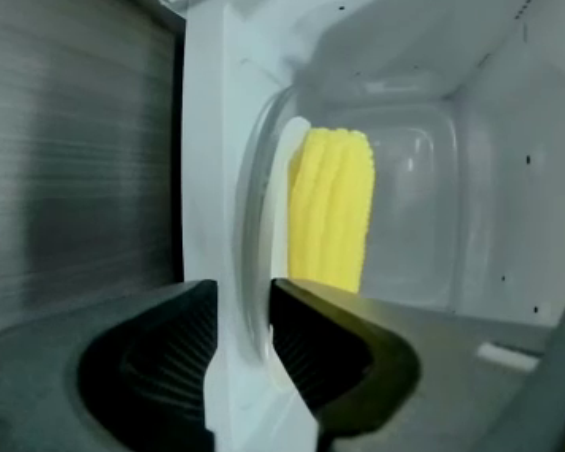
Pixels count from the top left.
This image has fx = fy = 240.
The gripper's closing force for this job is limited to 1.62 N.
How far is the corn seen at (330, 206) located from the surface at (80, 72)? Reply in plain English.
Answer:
The corn seen at (330, 206) and the surface at (80, 72) sit about 14.2 cm from each other.
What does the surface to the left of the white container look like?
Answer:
Grey with faint streaks
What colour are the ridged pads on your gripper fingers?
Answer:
The ridged pads on your gripper fingers are black.
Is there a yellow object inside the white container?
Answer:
Yes, there is a yellow object inside the white container.
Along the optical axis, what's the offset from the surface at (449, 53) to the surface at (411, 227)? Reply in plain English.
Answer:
From the viewpoint, the surface at (411, 227) is farther than the surface at (449, 53) by approximately 17.8 cm.
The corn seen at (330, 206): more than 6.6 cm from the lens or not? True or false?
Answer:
true
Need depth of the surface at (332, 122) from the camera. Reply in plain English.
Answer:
From the lens, the surface at (332, 122) is about 33.2 cm away.
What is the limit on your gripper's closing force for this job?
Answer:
Your gripper's closing force is limited to 1.62 N.
